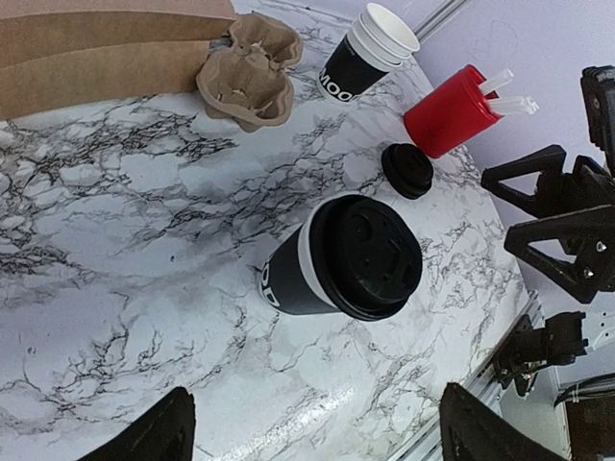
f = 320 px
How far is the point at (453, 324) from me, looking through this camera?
About 0.425 meters from the camera.
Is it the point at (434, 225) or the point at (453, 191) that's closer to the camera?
The point at (434, 225) is nearer.
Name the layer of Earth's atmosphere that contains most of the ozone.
The stratosphere
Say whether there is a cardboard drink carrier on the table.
Yes, a brown molded carrier is on the table.
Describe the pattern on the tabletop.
The tabletop is white with dark, marble-like veins.
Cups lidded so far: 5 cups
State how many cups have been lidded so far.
So far, 5 cups have been lidded.
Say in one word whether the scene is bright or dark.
Bright
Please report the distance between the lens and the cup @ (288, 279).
Around 0.232 meters.
